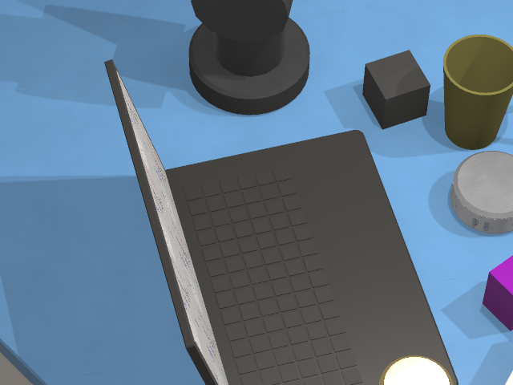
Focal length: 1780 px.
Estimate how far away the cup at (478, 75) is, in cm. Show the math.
Physical size ≈ 12.3 cm
Endpoints: (478, 34), (478, 148)
Size in the image = 148 − 34 = 114 px
Distance from the camera = focal length × physical size ÷ size in the image = 1780 × 12.3 ÷ 114 = 192.1 cm
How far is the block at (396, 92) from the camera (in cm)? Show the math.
Physical size ≈ 7.2 cm
Endpoints: (385, 57), (406, 121)
Size in the image = √((406 − 385)² + (121 − 57)²) = 67 px
Distance from the camera = focal length × physical size ÷ size in the image = 1780 × 7.2 ÷ 67 = 191.3 cm
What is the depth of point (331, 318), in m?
1.740
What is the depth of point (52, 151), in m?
1.870
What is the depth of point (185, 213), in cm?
181.1
